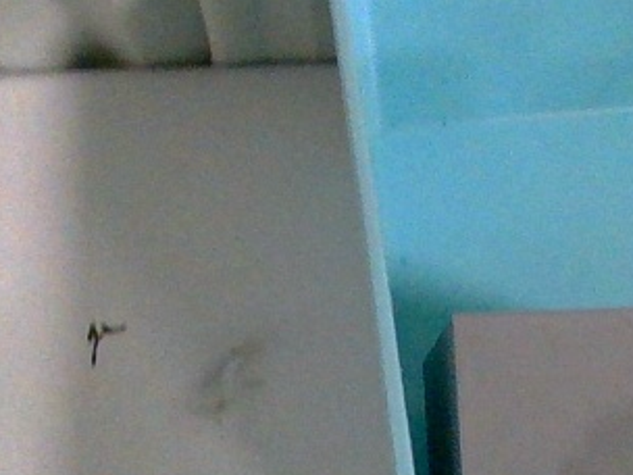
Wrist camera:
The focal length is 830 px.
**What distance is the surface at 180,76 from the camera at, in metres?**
0.342 metres

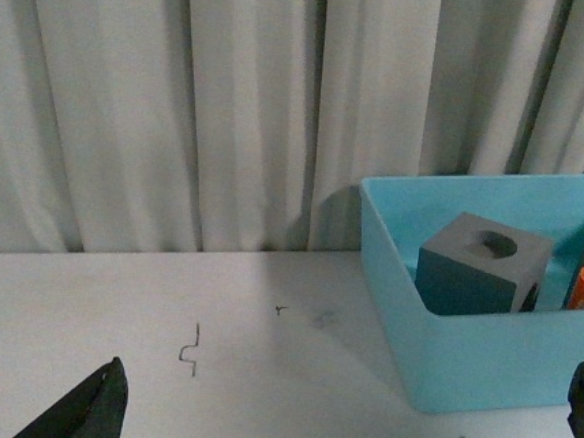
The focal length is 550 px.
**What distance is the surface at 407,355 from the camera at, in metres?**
0.433 metres

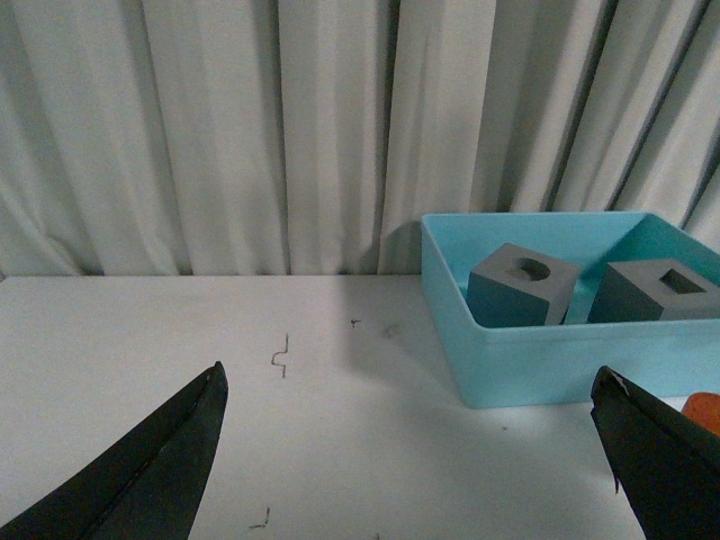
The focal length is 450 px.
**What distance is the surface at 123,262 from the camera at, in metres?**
0.603 metres

